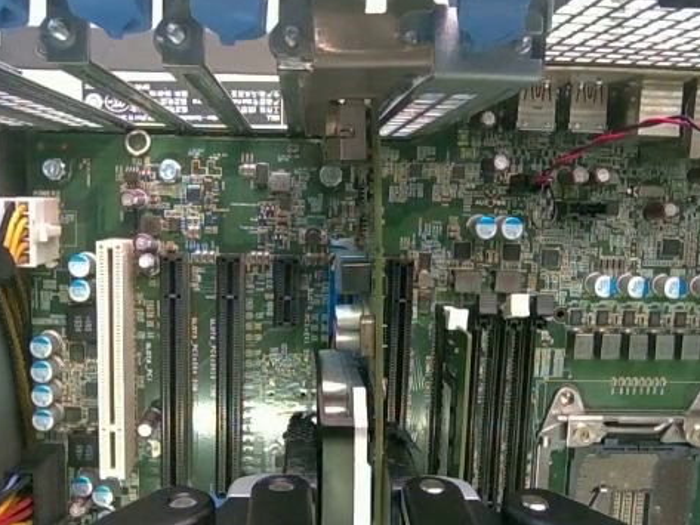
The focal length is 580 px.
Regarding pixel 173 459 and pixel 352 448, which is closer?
pixel 352 448

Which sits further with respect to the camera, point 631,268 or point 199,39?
point 631,268

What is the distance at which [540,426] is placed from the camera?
22.7cm

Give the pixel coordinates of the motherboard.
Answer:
(540,240)

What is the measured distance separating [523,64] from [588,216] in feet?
0.42

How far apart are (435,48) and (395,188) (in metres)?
0.11

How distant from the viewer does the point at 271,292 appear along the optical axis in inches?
8.46

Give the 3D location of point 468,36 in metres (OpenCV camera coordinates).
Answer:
(0.020, -0.038, 0.098)

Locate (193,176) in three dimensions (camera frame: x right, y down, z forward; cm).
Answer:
(-5.7, -3.1, 20.8)

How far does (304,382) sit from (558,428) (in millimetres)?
99

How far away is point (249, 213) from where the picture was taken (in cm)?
21.1

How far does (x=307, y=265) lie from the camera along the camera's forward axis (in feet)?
0.70

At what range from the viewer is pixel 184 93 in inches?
5.50

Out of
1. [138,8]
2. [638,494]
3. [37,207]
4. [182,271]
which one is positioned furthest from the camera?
[638,494]

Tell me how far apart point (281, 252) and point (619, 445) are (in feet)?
0.49

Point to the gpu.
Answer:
(344,417)

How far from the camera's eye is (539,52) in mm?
106

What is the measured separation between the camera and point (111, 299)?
200mm

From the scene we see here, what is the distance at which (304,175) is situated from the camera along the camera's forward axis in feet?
0.69
